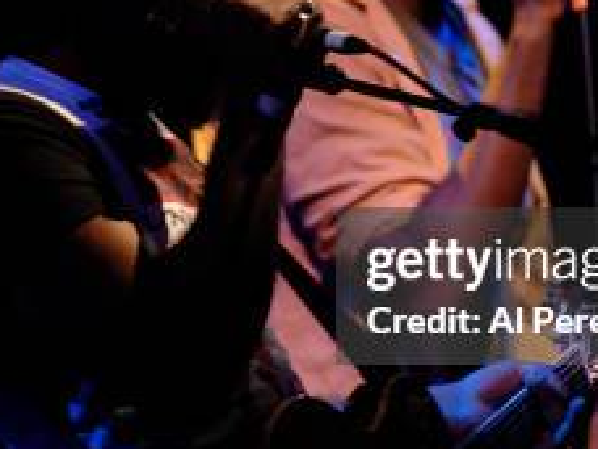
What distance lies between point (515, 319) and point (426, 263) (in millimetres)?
181

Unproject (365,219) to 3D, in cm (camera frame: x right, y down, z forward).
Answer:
(10, -1, 570)

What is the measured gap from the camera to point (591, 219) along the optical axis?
22.1 feet

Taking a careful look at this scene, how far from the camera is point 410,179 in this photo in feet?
19.0

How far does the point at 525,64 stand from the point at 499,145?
1.22 feet

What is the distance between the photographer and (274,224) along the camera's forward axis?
426 cm

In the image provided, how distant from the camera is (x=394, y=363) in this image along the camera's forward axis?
5538mm

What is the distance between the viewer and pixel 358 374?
18.2 ft

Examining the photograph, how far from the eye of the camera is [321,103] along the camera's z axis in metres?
5.95

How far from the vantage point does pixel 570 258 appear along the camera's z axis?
6.20m

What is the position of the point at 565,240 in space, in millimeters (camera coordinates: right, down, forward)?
(455, 27, 6550)

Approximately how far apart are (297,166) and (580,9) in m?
0.56

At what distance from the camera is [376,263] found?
5631mm

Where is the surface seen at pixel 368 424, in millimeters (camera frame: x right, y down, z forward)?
(83, 238, 4584)

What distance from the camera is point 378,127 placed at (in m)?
5.90

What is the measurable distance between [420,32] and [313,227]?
31.5 inches
